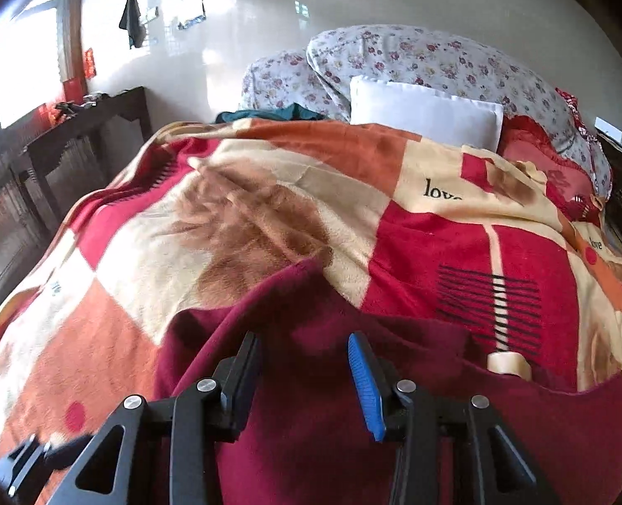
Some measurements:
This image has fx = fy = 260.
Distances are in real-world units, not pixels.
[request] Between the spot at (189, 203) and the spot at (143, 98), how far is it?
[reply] 159.1 centimeters
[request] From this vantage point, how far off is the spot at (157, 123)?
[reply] 127.4 centimeters
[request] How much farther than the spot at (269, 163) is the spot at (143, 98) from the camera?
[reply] 85.7 centimeters
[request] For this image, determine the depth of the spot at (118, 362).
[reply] 14.9 centimeters
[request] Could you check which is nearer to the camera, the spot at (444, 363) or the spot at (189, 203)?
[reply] The spot at (444, 363)
